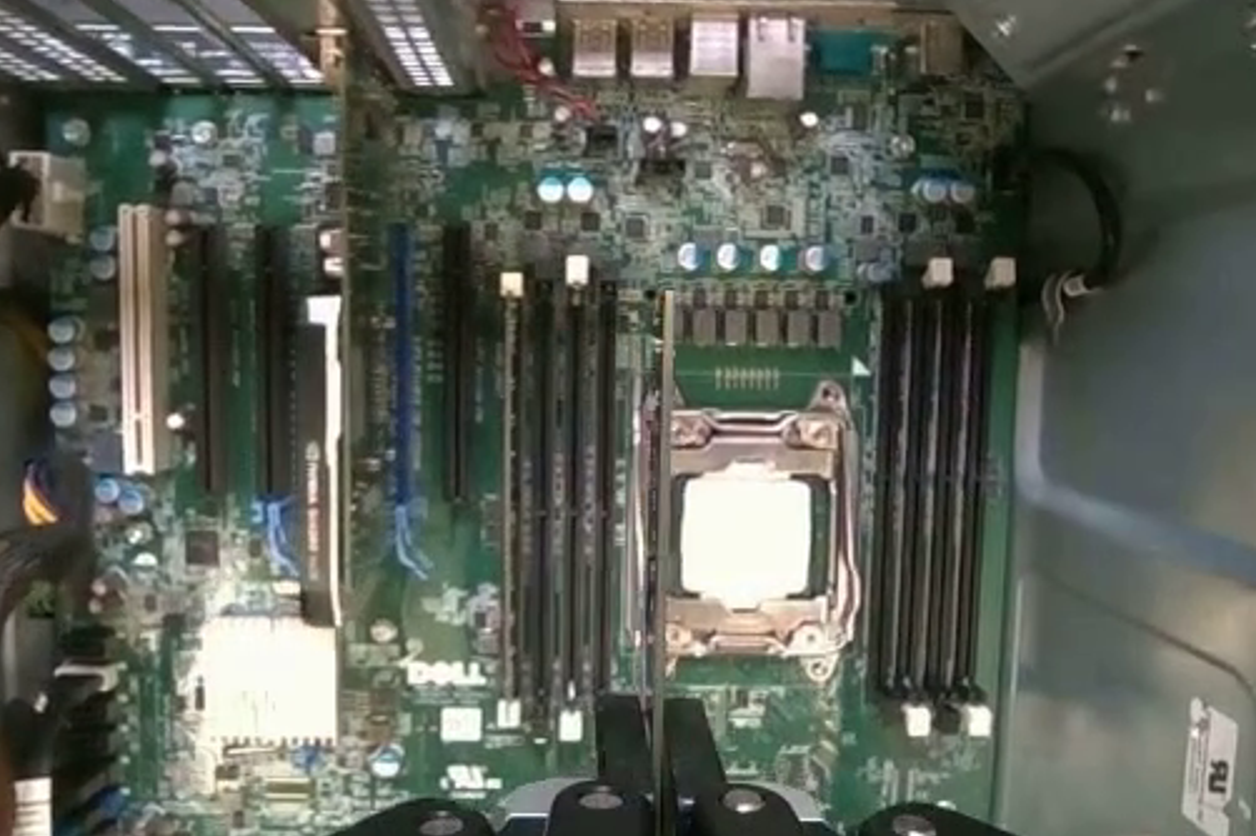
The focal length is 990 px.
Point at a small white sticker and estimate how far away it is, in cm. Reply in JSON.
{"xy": [1212, 729], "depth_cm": 22.6}
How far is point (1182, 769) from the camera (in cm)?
23.8
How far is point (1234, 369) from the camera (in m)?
0.217
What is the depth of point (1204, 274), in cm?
23.1
